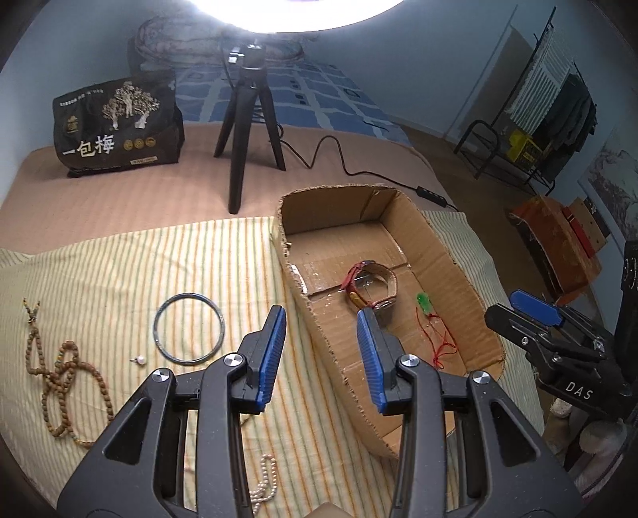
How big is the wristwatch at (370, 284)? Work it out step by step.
Actual span ≈ 5.4 cm
Edges: (354, 265), (388, 306)
Span in the image = sqrt((388 - 354)^2 + (306 - 265)^2) = 53 px
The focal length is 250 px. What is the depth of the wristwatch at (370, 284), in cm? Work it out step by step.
Depth = focal length * actual span / span in the image = 250 * 5.4 / 53 = 25.5 cm
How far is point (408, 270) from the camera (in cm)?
29.6
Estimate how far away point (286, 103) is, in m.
0.561
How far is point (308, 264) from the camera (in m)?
0.260
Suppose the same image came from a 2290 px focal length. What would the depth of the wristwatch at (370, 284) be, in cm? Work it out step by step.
Depth = focal length * actual span / span in the image = 2290 * 5.4 / 53 = 233.3 cm
